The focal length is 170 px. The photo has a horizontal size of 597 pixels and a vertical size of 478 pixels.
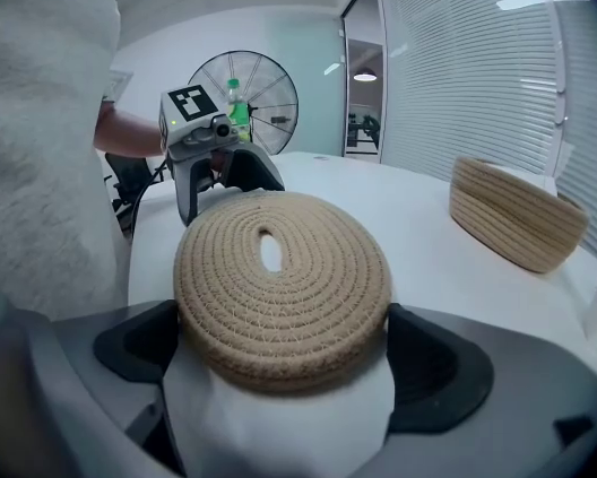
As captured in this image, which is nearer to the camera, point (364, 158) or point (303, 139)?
point (303, 139)

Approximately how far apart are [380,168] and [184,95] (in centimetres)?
45.3

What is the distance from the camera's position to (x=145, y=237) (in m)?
0.170

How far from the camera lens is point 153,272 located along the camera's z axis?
127mm

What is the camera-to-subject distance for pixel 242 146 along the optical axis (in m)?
0.221

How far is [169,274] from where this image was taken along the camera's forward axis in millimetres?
128

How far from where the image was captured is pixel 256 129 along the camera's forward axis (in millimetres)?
958

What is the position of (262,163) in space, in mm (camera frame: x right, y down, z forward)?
(-51, -111, 232)

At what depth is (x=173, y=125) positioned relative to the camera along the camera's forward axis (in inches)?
5.73

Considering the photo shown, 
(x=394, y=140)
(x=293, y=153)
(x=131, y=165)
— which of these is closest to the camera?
(x=293, y=153)

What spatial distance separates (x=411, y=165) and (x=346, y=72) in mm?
1509

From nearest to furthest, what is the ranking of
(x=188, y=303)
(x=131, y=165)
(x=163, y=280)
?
1. (x=188, y=303)
2. (x=163, y=280)
3. (x=131, y=165)

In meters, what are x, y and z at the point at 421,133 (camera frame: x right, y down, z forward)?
(0.723, -0.582, 0.776)

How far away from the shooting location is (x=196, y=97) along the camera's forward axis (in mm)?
159

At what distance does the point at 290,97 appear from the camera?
0.818m

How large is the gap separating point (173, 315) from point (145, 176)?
2124 millimetres

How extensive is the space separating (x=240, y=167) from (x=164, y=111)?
0.452 feet

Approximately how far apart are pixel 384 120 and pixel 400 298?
55.84 inches

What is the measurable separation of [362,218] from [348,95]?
218.0 centimetres

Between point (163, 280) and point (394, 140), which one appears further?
point (394, 140)

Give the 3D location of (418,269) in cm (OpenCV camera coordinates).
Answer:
(10.3, 2.7, 13.2)

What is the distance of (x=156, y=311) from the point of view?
5.8cm

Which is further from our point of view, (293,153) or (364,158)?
(364,158)
